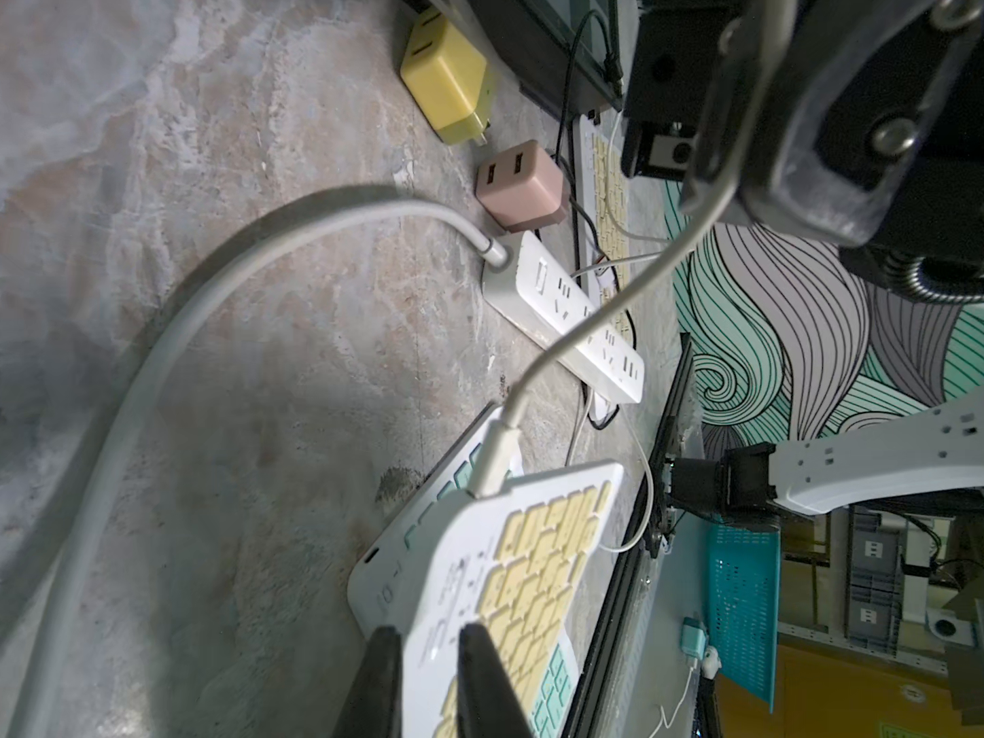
1. Looking at the picture, is the yellow charger @ (444, 68) down or up from the pink charger @ (520, 187)? Just say which. Format: JSON
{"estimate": "up"}
2. Sideways direction to move the gripper toward the pink charger @ (520, 187)? Format: JSON
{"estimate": "right"}
